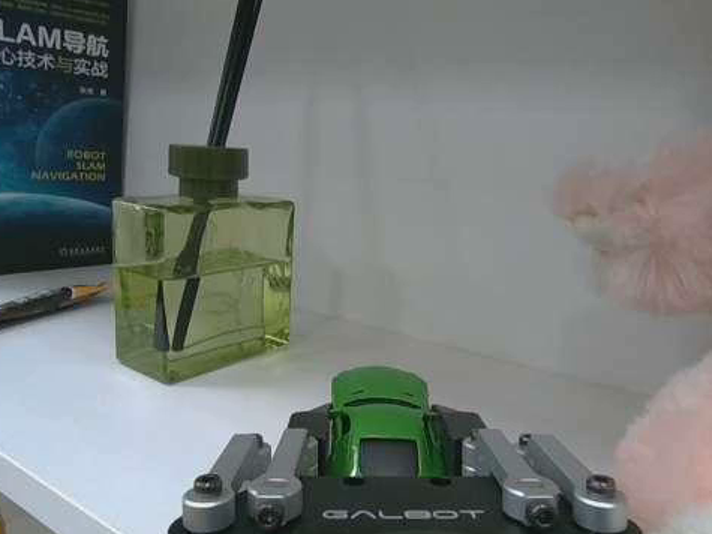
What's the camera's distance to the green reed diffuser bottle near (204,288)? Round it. 12 inches
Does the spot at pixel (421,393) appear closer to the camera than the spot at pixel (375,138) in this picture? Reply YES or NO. YES
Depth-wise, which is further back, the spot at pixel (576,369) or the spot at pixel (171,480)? the spot at pixel (576,369)
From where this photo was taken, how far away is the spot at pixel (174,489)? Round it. 8 inches
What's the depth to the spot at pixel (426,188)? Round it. 15 inches
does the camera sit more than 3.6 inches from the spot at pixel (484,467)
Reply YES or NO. YES
